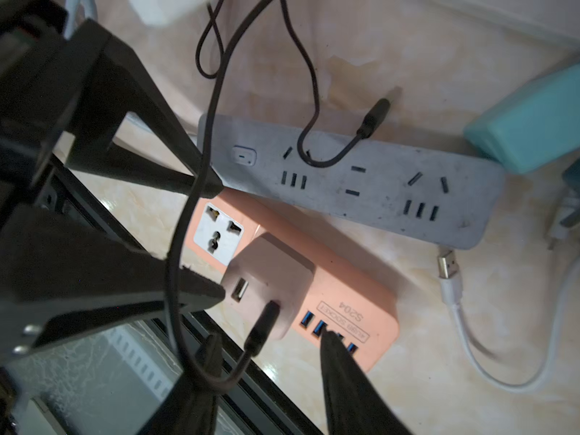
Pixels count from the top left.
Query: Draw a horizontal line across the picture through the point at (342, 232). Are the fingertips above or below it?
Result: Below
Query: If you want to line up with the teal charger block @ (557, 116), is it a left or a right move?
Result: Right
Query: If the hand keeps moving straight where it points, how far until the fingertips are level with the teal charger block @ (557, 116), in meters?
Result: 0.04 meters
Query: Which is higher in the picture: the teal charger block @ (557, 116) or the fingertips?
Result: The teal charger block @ (557, 116)
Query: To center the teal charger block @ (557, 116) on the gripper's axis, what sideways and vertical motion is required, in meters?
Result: 0.11 meters right, then 0.08 meters up
